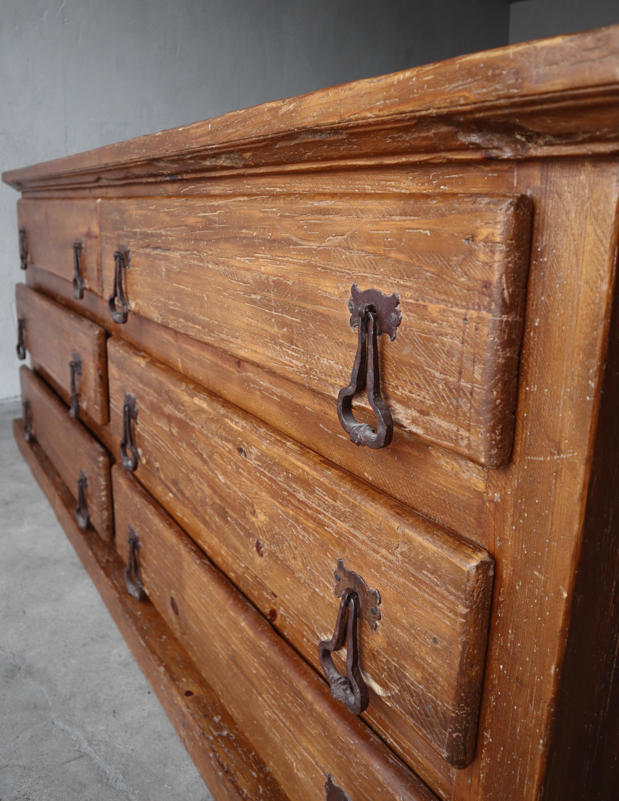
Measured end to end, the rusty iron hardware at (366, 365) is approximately 148mm.
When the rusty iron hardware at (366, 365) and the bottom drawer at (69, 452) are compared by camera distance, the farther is the bottom drawer.
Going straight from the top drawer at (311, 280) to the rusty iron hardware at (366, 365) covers 125mm.
